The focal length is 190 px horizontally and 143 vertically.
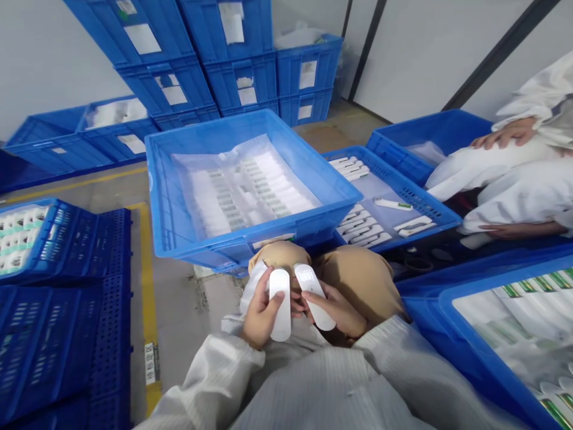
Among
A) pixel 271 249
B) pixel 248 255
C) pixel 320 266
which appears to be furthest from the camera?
pixel 248 255

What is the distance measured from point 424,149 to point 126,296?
6.673ft

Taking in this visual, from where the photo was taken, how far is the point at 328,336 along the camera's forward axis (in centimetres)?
32.6

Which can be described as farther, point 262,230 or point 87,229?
point 87,229

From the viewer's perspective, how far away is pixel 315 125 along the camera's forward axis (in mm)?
1569

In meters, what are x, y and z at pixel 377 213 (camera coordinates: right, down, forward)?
(0.369, -0.005, 0.801)

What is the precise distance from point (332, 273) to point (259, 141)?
25.61 inches

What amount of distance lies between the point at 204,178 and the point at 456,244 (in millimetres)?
1137

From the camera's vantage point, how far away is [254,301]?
12.46 inches

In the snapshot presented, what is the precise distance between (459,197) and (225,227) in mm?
1246

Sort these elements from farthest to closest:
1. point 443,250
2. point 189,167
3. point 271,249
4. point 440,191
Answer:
point 443,250 → point 440,191 → point 189,167 → point 271,249

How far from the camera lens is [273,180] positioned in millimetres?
674

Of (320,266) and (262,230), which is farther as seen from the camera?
(320,266)

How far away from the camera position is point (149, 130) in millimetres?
1138

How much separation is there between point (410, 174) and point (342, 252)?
0.828 m

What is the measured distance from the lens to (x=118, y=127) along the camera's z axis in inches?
41.67

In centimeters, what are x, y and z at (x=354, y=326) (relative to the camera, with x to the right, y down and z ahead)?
(10.5, 23.2, 30.1)

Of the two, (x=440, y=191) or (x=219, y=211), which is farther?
(x=440, y=191)

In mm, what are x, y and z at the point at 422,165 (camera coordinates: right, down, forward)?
(593, -288, 872)

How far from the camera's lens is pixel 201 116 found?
3.880ft

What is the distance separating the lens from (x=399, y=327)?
292 mm

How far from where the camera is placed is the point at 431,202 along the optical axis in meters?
0.750

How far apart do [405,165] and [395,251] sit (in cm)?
56.1
